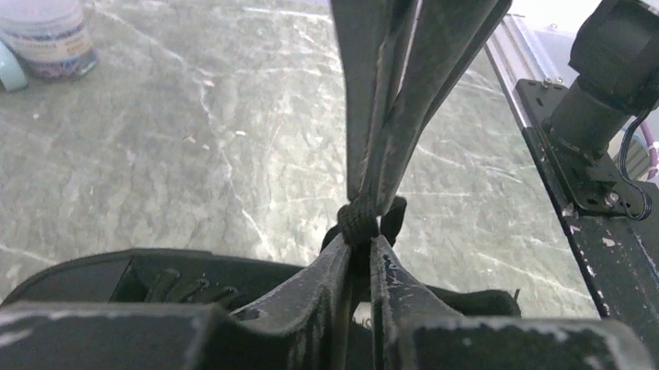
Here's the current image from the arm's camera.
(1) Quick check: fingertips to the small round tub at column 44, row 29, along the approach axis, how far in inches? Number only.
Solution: 8.4
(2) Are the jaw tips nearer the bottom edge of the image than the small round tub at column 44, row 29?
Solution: yes
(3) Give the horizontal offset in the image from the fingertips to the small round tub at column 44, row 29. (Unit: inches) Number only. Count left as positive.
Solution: 10.2
